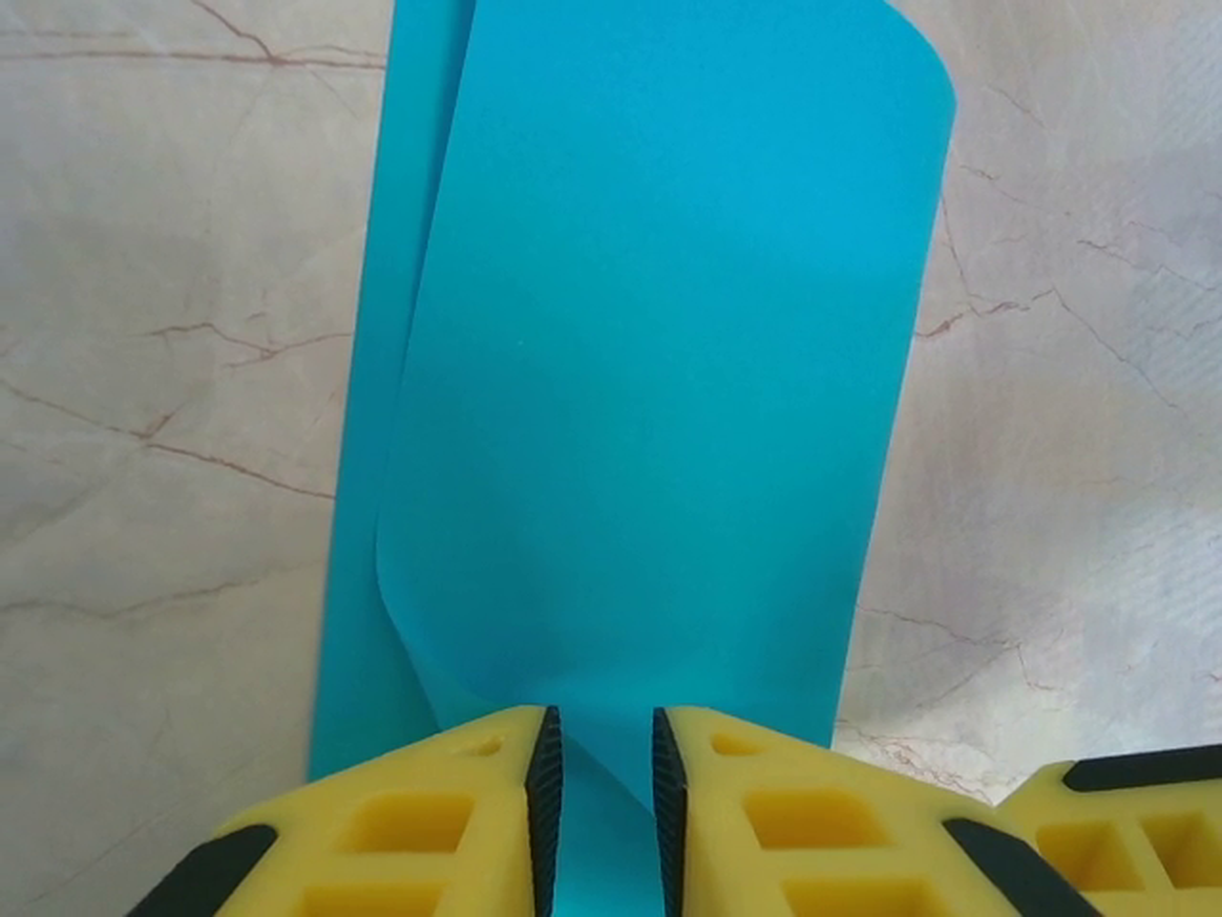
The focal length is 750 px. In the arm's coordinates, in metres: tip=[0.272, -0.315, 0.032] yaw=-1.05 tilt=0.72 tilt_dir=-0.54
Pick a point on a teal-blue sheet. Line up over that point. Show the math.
Teal-blue sheet: pixel (652, 220)
Going straight down, the gripper lands at: (546, 706)
Error right in the image ≈ 0.017 m
Error up in the image ≈ 0.066 m
Image right, in the arm's axes = (cos(yaw), sin(yaw)) = (cos(-1.05), sin(-1.05)) = (0.498, -0.867)
Image up, in the arm's axes = (-sin(yaw), cos(yaw)) = (0.867, 0.498)
Move = error right × image right + error up × image up = 0.017 × (0.498, -0.867) + 0.066 × (0.867, 0.498) = (0.066, 0.018) m
Target = tip + move = (0.272, -0.315) + (0.066, 0.018) = (0.338, -0.297) m
Length of the move = √(0.066² + 0.018²) = 0.068 m
Lined up already (within 0.02 m)? 0.068 ≥ 0.02, so no
